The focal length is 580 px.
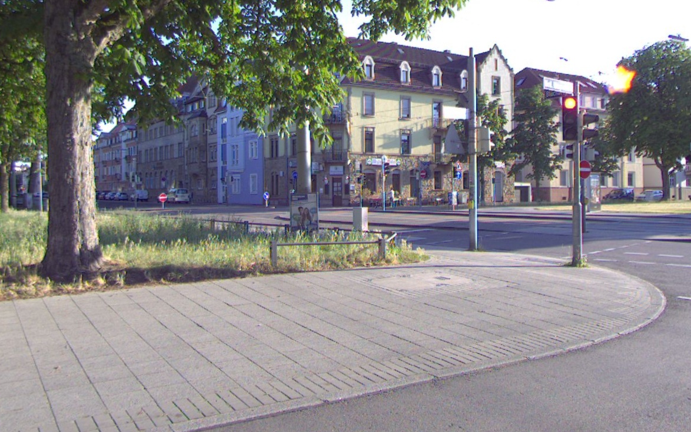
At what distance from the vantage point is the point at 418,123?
60028 millimetres

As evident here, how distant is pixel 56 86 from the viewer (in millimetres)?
7362

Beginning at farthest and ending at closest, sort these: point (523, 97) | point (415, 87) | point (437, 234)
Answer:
point (415, 87) > point (523, 97) > point (437, 234)

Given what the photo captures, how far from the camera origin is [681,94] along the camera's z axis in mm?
55736

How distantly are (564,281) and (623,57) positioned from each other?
59.1 meters

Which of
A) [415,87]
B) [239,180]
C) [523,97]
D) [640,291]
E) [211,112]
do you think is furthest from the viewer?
[211,112]

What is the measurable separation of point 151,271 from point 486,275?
15.8ft

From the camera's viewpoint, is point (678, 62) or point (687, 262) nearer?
point (687, 262)

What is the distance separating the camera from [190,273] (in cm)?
802

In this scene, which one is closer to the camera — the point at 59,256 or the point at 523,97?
the point at 59,256

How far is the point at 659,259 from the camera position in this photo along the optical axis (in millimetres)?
11697

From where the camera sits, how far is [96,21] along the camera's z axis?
25.4 ft

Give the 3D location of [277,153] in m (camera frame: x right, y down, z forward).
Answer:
(-7.45, -6.54, 62.53)

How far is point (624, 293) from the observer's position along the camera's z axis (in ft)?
25.7

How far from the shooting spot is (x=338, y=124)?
55.3 metres

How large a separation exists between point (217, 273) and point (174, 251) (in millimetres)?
1832

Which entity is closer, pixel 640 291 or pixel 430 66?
pixel 640 291

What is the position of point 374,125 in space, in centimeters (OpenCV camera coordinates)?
(284, -862, 5704)

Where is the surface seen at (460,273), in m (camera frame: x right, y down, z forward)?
(1.73, 0.82, 8.84)

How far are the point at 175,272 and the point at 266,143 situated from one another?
188ft

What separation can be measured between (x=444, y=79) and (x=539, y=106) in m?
15.4

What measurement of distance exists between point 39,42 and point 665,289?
9.14 meters

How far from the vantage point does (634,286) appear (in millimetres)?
8422
